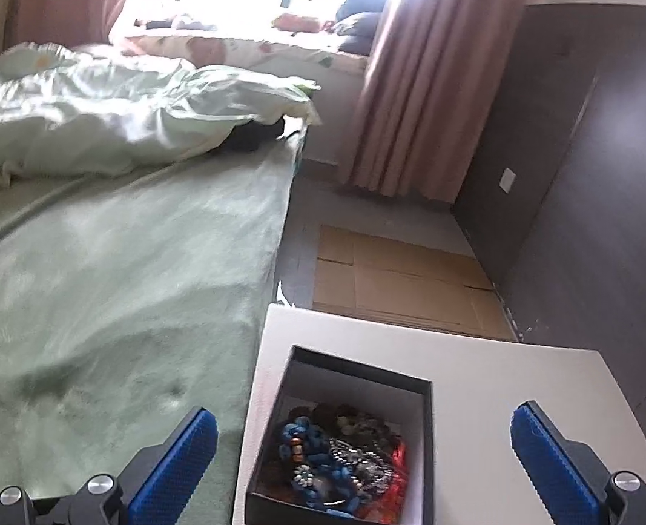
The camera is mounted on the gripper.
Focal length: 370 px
Query: Depth of the cream table @ <517, 387> minus depth of the black box @ <402, 393>?
(A) 0.051 meters
(B) 0.076 meters
Result: B
Query: Does point <608, 402> lie farther from the camera than point <158, 60>?
(A) Yes
(B) No
Result: B
Query: Depth reading at point <246, 347>?
(A) 0.617 meters
(B) 0.324 meters
Result: B
Query: As seen in the photo, which lies farther from the camera: point <341, 273> or the green sheet @ <81, 297>?
(A) the green sheet @ <81, 297>
(B) point <341, 273>
Result: B
Query: please estimate depth for point <132, 282>
(A) 0.348 meters
(B) 0.102 meters
(C) 0.055 meters
(D) 0.189 meters
Result: A
Query: For this image, is point <577, 437> less than 0.19 meters away from the camera?
(A) No
(B) Yes
Result: A
Query: Give an estimate of the distance between the black box @ <402, 393> and the green sheet @ <81, 297>.
(A) 0.516 meters
(B) 0.314 meters
Result: B
Query: What's the z-distance of point <447, 5> from the camera?
(A) 1.196 meters
(B) 2.496 meters
Result: A
